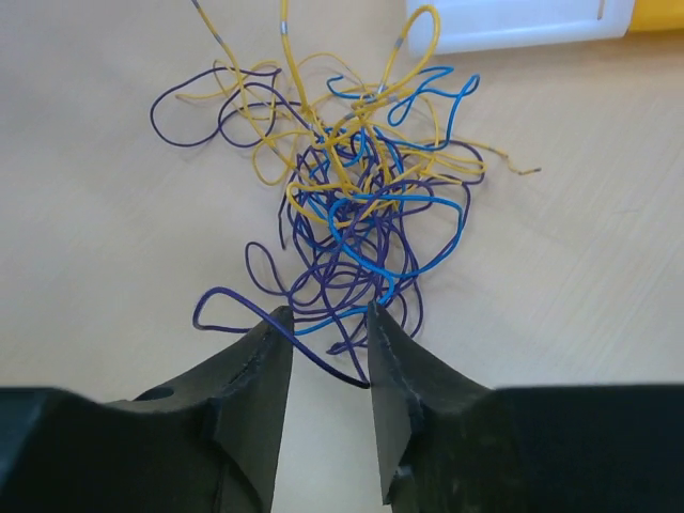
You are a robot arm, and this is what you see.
Give the depth of point [263, 199] relative to the camera.
(a) 95.8 cm (b) 51.7 cm (c) 15.0 cm (d) 27.9 cm
Answer:
d
Is point [379, 190] farther from the camera than point [309, 17]?
(a) No (b) Yes
Answer:
a
How far off is point [211, 145] from whoever took this picture?
(a) 30.1 cm (b) 14.5 cm (c) 62.6 cm (d) 7.0 cm
Answer:
a
distance point [379, 190] and point [211, 145]
(a) 21.4 cm (b) 13.7 cm
Answer:
b
Could you tell me how far apart point [68, 284] and point [263, 199] really are?
(a) 15.0 cm (b) 6.9 cm (c) 3.2 cm
Answer:
a
